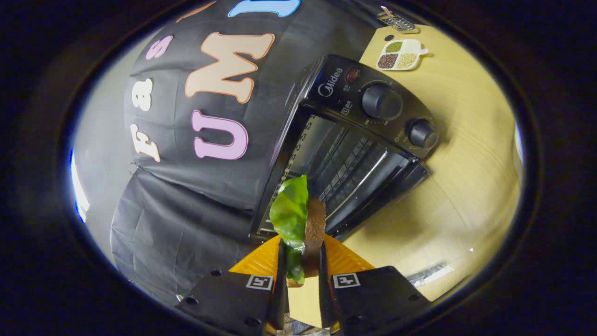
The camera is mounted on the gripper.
What's the distance from my viewpoint to the black toaster oven at (369, 125), in mm? Answer: About 126 mm from the camera.
The surface at (330, 179): how much farther than the surface at (382, 138), in mm? Answer: Looks like 213 mm.
Is the surface at (208, 251) more remote from the camera than the sandwich at (298, 219)? Write 1 for yes and 0 for no. Answer: 1
